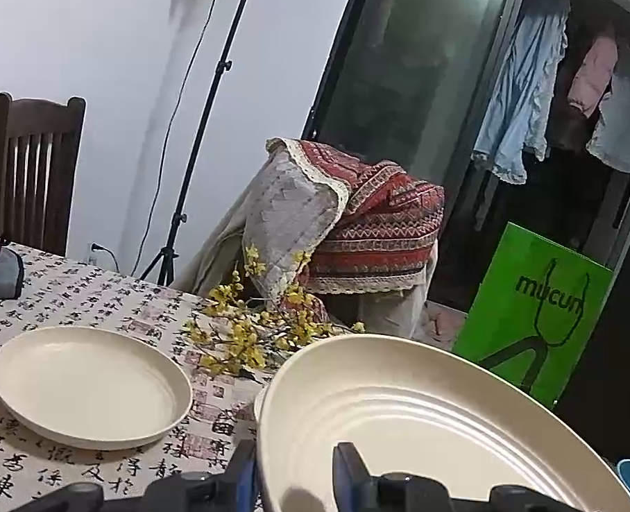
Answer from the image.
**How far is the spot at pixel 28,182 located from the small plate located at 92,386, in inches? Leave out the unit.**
29.4

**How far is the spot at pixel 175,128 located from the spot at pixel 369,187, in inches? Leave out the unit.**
37.5

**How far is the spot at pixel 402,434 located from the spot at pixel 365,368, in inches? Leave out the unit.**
1.2

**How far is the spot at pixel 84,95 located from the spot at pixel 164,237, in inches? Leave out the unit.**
31.3

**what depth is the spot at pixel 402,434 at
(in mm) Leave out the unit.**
199

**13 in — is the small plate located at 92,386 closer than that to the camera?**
No

